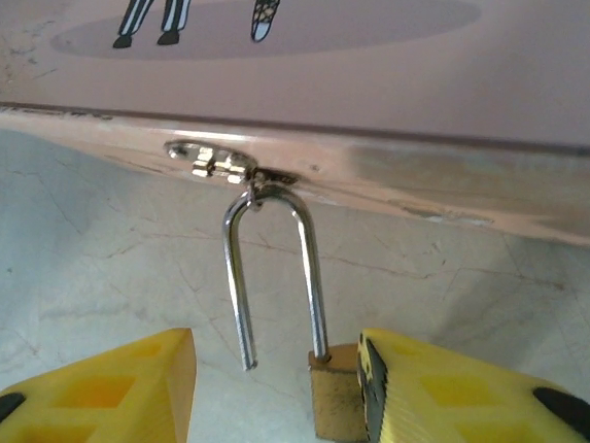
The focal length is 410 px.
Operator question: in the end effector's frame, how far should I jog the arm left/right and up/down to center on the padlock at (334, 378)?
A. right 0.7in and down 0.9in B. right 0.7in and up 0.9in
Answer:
A. right 0.7in and down 0.9in
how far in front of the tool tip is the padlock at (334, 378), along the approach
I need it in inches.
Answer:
0.4in.
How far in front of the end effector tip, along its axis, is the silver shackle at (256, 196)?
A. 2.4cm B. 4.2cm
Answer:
A. 2.4cm
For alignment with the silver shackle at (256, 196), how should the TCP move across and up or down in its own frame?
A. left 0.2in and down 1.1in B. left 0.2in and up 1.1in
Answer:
B. left 0.2in and up 1.1in
